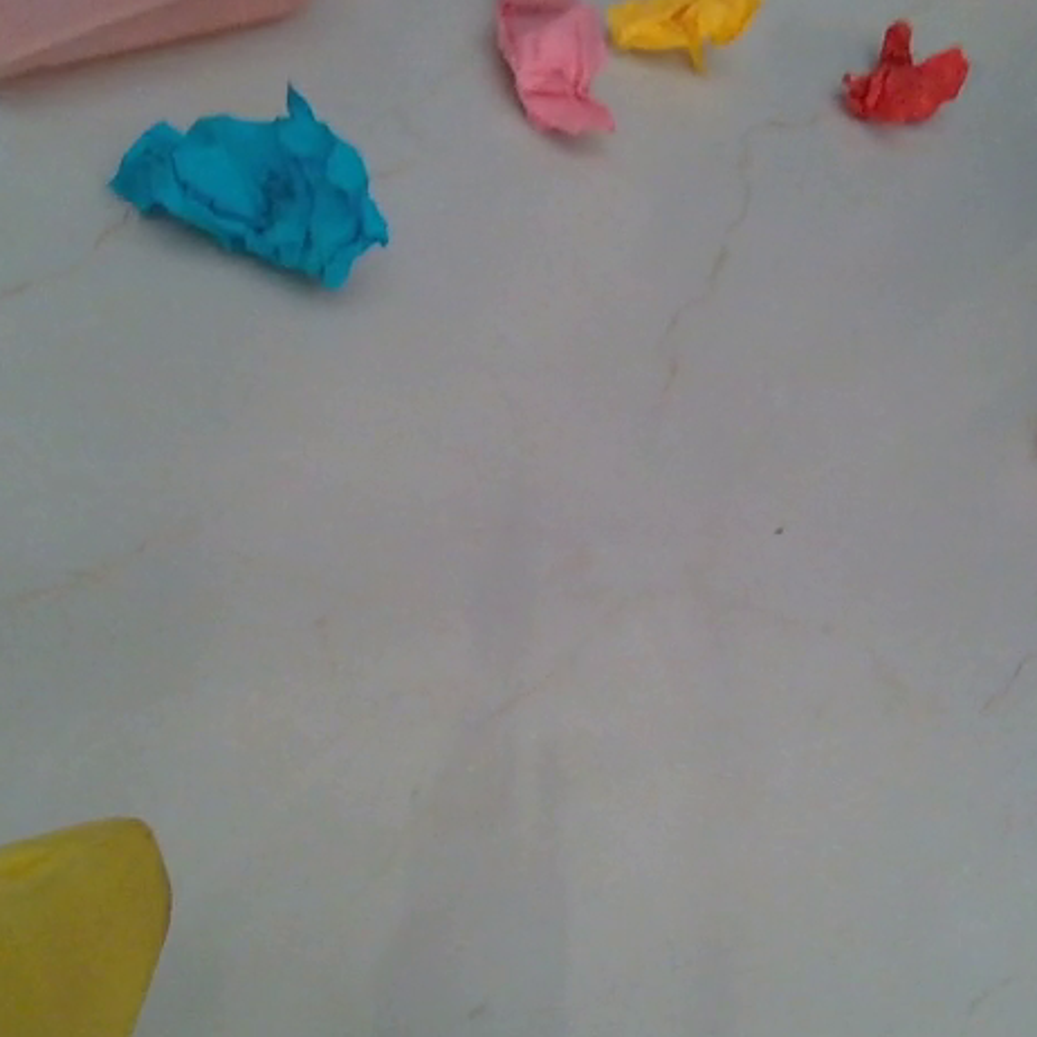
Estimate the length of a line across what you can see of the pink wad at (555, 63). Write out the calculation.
Real span ≈ 3.3 cm
Endpoints: (511, 68), (605, 58)
Span in pixels = sqrt((605 - 511)^2 + (68 - 58)^2) = 95 px
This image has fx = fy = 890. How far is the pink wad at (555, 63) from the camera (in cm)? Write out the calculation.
Distance from the camera = focal length * real span / span in pixels = 890 * 3.3 / 95 = 30.9 cm
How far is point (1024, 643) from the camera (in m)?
0.304
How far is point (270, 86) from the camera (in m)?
0.267
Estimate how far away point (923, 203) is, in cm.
40.1
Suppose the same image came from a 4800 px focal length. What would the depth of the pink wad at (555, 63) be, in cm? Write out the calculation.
Distance from the camera = focal length * real span / span in pixels = 4800 * 3.3 / 95 = 166.7 cm
